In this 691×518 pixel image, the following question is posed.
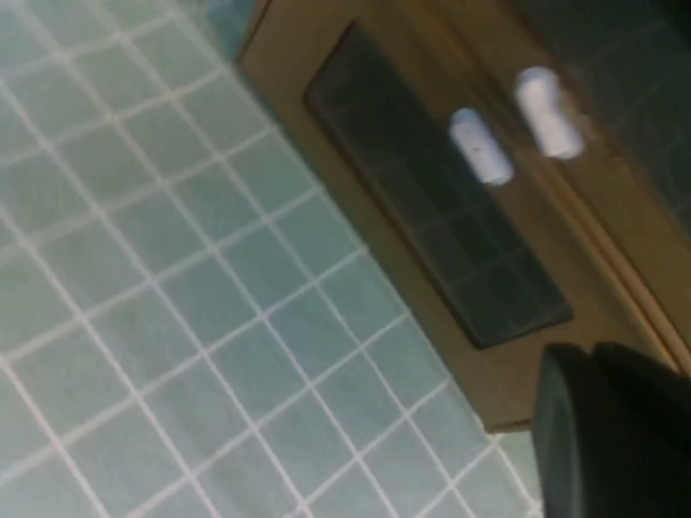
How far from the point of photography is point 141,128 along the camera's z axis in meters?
0.37

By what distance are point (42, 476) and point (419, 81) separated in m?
0.25

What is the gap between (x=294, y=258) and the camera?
0.39 m

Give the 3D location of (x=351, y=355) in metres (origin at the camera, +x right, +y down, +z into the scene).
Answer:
(0.008, 0.052, 0.379)

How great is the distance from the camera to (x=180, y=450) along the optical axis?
322 mm

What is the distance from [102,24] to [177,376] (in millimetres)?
211

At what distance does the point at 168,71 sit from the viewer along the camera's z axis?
392mm

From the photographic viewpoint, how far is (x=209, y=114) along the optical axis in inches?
15.49

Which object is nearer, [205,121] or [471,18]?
[471,18]

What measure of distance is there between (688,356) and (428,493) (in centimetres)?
16.2

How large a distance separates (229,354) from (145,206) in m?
0.09

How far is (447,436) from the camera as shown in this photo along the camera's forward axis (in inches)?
15.27

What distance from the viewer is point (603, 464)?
0.247 feet

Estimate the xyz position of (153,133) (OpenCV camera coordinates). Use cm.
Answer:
(-10.5, -7.6, 37.4)

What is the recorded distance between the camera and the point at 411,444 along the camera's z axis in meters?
0.38

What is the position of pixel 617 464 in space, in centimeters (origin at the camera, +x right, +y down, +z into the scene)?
(3.2, 2.3, 7.5)

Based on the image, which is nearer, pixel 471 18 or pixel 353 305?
pixel 471 18

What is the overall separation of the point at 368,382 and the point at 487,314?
0.08 m

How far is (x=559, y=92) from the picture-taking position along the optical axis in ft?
0.89

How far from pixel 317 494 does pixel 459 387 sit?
0.371ft
